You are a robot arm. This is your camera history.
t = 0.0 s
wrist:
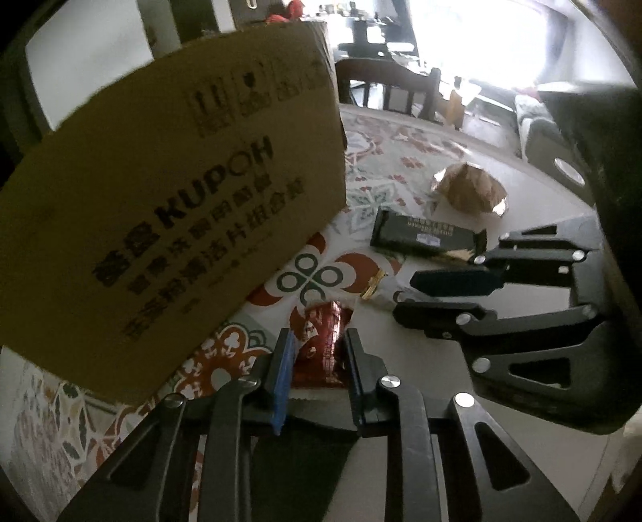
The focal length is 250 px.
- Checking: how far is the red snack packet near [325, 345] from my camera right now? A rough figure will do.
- 118 millimeters.
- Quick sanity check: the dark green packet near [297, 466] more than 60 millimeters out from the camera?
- Yes.
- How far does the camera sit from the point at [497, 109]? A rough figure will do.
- 2263 millimeters.
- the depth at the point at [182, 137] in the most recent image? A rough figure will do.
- 74 millimeters.
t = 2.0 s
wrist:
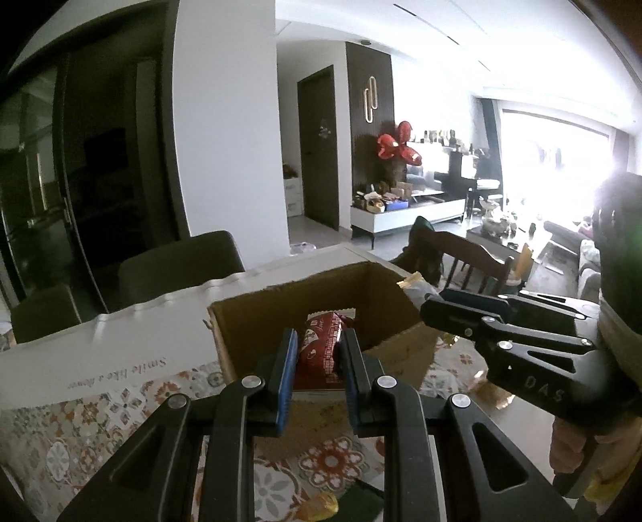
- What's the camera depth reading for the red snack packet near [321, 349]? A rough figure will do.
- 121 millimeters.
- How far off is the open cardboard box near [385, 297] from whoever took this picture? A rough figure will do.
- 342 millimeters.
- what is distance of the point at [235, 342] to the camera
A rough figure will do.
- 300 millimeters.
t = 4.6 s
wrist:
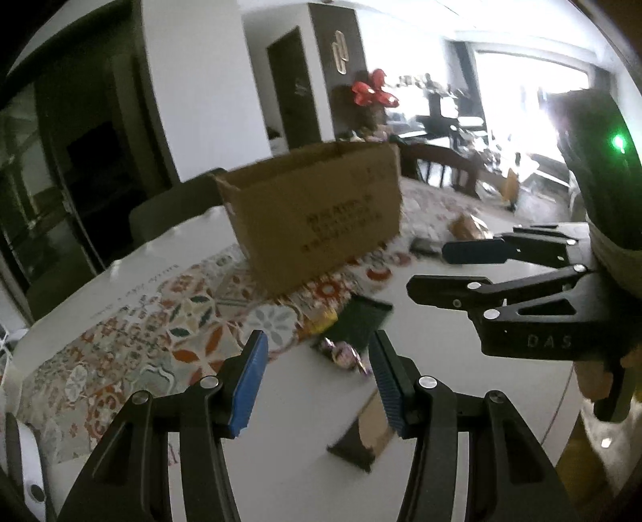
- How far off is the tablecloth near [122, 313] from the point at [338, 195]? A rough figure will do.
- 442 millimeters.
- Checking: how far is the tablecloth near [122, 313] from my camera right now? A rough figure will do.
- 359 millimeters.
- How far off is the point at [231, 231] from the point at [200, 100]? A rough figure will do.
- 1118 millimeters.
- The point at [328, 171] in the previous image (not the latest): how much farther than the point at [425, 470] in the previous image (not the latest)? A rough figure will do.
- 2880 millimeters.
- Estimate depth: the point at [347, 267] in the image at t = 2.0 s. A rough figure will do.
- 340 millimeters.
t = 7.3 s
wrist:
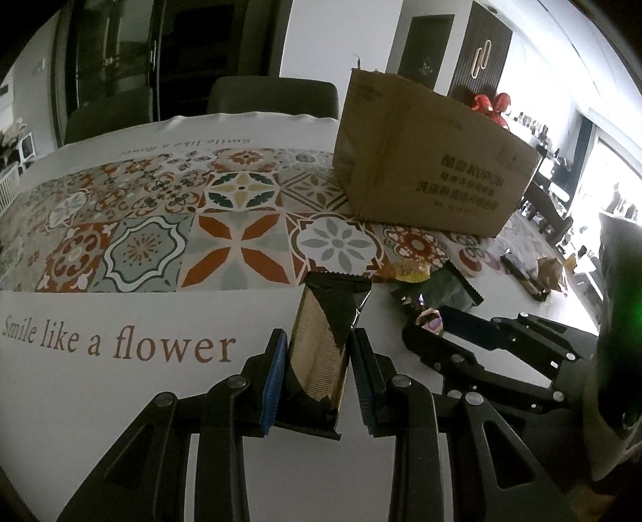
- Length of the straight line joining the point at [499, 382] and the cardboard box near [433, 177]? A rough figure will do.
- 198 millimeters.
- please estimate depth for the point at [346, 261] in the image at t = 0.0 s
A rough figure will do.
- 177 millimeters.
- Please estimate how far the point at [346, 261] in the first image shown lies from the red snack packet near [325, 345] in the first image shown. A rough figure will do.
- 75 millimeters.
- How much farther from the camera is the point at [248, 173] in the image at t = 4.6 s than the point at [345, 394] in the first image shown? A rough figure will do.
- 229 millimeters.
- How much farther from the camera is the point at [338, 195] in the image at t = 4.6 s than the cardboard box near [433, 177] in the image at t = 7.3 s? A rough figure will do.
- 77 millimeters.
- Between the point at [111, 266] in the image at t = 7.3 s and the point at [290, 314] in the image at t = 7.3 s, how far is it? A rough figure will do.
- 167 millimeters.
